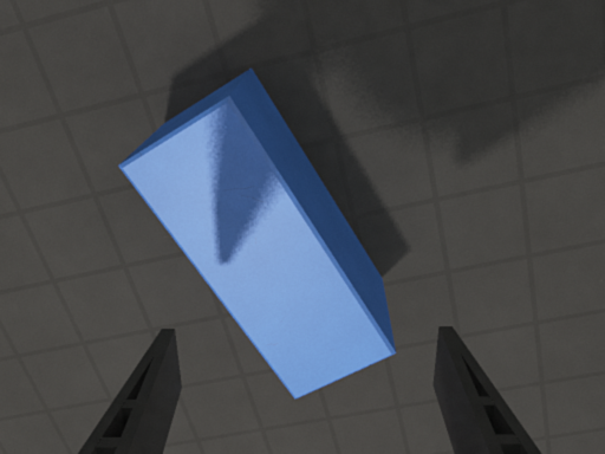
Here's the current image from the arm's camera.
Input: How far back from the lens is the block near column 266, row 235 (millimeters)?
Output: 175mm
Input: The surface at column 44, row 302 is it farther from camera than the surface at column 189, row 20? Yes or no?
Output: yes
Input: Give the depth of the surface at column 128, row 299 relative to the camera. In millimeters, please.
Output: 250mm
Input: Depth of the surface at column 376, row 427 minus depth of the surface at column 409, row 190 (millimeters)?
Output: 50mm
